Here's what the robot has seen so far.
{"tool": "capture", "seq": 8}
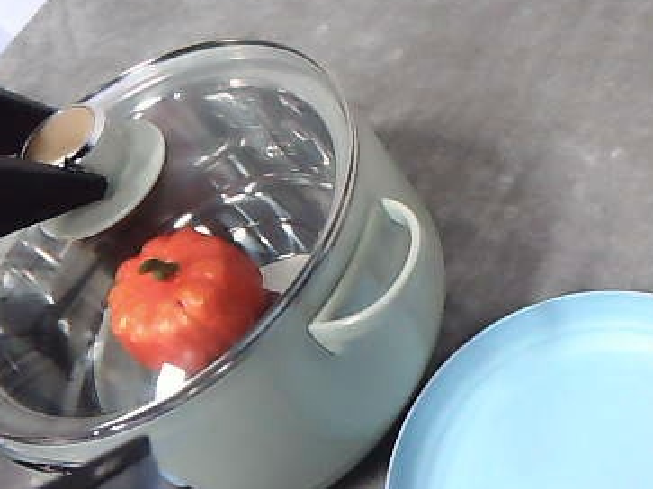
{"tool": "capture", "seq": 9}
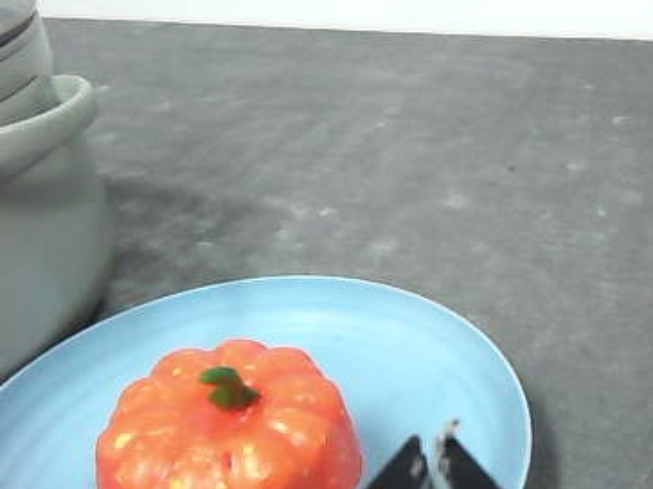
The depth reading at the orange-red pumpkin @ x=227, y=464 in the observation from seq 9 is 9.0 inches.
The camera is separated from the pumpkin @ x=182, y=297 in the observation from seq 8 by 16.3 inches.
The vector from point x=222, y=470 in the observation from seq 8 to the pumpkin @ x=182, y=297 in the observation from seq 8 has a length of 3.7 inches.
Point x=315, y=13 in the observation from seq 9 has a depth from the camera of 32.3 inches.
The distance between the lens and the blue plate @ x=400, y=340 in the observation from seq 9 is 13.3 inches.
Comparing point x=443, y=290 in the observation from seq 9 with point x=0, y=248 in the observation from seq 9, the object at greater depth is point x=443, y=290 in the observation from seq 9.
